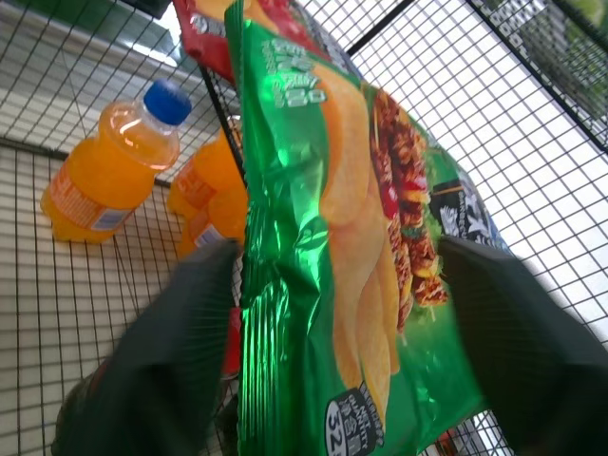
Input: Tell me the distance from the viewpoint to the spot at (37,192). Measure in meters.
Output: About 0.320 m.
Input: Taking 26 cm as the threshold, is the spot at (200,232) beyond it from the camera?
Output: Yes.
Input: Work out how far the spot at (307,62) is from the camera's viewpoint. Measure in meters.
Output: About 0.126 m.
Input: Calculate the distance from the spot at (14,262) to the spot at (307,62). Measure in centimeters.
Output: About 27.5 cm.
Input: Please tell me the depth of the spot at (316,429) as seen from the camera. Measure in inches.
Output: About 3.1 in.
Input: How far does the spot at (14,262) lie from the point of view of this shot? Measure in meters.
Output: About 0.275 m.
